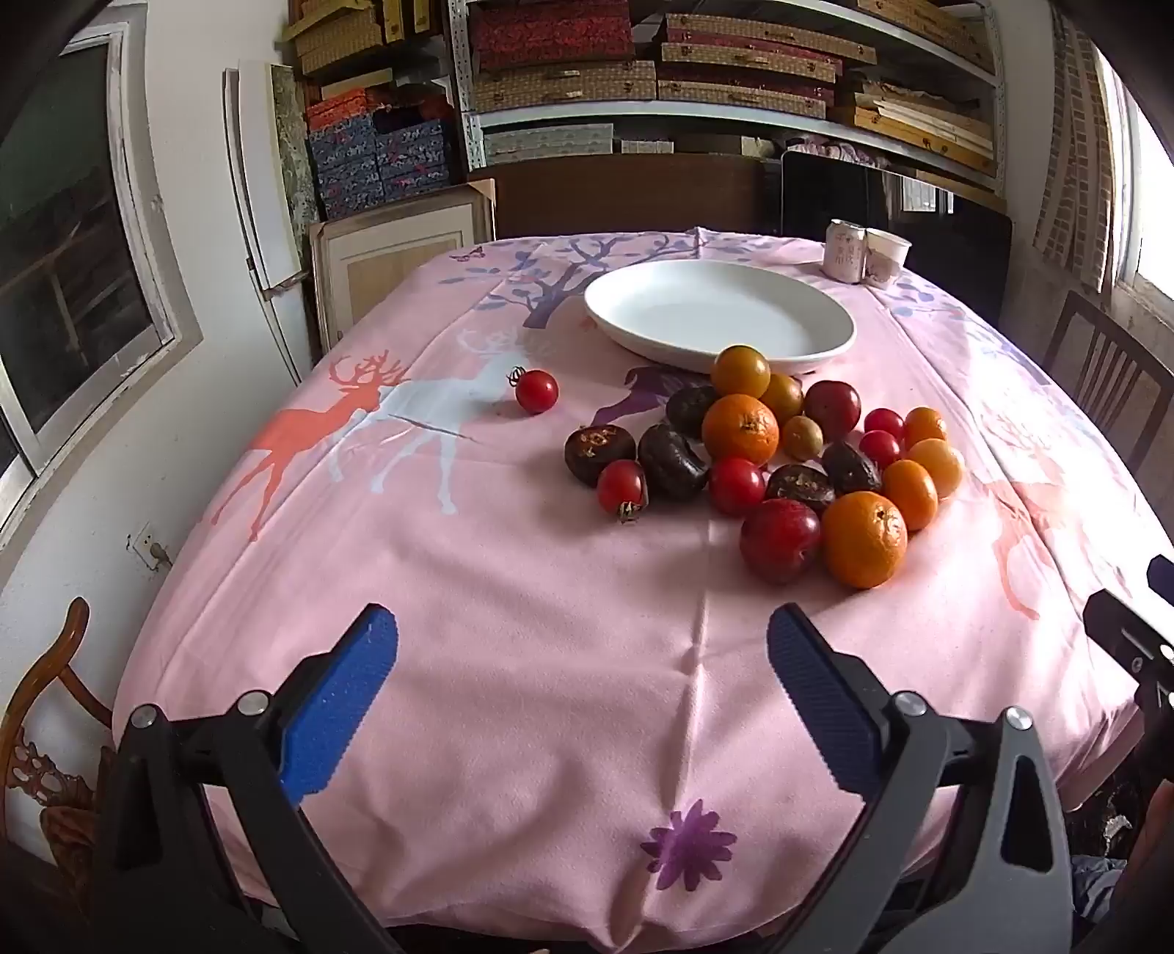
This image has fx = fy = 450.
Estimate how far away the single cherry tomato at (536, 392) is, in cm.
32.6
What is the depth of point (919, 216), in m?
0.935
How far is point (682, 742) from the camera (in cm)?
13.6
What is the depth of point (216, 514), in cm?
23.8
